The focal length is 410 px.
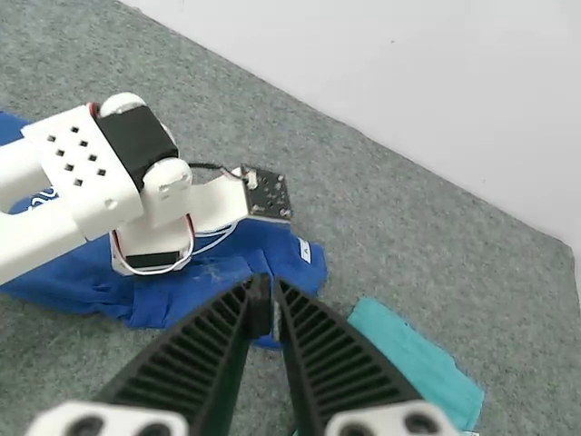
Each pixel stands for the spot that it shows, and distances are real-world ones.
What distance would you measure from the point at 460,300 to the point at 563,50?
295mm

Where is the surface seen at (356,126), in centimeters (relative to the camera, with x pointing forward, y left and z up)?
(57.1, -7.9, 12.8)

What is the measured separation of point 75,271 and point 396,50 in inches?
15.73

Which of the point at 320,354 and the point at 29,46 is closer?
the point at 320,354

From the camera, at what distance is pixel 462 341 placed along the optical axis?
46.9cm

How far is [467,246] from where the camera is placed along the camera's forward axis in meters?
0.550

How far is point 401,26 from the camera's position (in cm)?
44.9

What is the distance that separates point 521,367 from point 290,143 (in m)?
0.387

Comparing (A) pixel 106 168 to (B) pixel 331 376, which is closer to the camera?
(B) pixel 331 376

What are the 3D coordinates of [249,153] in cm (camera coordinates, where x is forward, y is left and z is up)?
(47.4, 5.9, 7.6)

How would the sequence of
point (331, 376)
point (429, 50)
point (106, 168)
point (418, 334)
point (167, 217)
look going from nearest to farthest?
point (331, 376) < point (106, 168) < point (167, 217) < point (418, 334) < point (429, 50)

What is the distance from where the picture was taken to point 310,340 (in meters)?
0.104

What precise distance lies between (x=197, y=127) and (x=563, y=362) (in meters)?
0.536

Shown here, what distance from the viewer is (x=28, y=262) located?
0.183m

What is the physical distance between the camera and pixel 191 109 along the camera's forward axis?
0.470 meters

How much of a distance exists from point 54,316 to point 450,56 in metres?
0.465

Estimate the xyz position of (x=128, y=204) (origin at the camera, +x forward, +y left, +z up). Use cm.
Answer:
(19.4, 8.1, 0.6)

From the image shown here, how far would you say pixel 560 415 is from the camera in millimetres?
476

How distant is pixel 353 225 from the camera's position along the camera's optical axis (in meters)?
0.486

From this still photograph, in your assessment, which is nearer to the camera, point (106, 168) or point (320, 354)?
point (320, 354)

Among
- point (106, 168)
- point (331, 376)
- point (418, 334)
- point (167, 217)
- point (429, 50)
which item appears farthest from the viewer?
point (429, 50)

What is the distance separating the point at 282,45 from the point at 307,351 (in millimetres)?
473

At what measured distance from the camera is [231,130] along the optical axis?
0.480m
